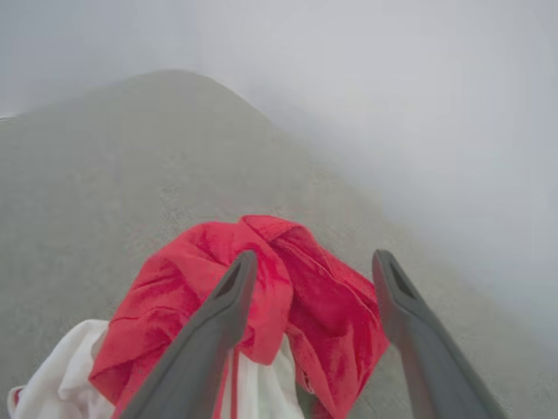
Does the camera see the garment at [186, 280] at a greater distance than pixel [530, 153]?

No.

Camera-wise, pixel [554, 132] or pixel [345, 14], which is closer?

Pixel [554, 132].

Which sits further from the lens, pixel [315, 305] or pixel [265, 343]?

Pixel [315, 305].

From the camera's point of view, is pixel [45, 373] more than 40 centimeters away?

No.

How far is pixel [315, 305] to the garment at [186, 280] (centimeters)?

Approx. 8.9 centimeters.

